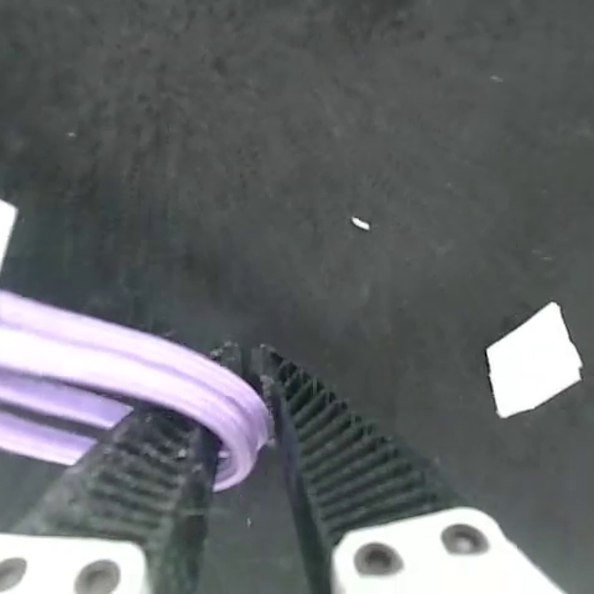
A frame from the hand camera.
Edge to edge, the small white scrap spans 0.024 metres.
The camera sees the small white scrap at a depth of 0.145 metres.
